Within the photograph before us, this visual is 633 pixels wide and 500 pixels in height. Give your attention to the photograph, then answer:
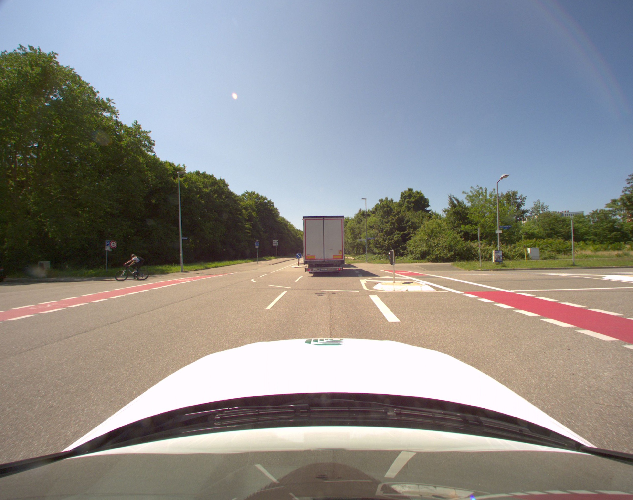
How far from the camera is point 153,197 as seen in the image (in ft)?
117

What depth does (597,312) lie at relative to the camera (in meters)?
5.20

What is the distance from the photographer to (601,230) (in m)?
66.6

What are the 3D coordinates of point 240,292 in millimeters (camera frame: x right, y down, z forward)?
(-3119, 1686, 9189)

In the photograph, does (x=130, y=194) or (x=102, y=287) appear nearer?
(x=102, y=287)

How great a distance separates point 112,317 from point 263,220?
2620 inches

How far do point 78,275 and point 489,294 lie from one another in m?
27.2

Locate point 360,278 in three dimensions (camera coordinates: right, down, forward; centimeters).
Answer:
(219, 163, 1307)

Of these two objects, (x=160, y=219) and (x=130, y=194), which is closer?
(x=130, y=194)

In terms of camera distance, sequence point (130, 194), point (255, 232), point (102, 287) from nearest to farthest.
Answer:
point (102, 287)
point (130, 194)
point (255, 232)

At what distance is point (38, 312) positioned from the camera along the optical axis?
689 centimetres

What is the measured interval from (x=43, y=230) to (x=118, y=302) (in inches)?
1101

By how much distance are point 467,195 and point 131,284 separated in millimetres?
32891

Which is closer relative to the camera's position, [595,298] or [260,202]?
[595,298]

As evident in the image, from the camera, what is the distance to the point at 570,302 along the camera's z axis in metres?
6.23

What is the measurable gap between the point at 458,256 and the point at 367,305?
72.5 feet

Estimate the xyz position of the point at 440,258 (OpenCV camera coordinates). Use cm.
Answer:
(1266, 107, 2504)

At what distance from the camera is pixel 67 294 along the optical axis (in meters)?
10.0

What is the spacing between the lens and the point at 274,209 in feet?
246

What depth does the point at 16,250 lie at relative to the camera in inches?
899

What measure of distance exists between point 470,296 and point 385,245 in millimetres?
25753

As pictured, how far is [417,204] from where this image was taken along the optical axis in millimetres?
39798

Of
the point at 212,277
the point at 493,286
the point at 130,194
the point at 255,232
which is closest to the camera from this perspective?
the point at 493,286
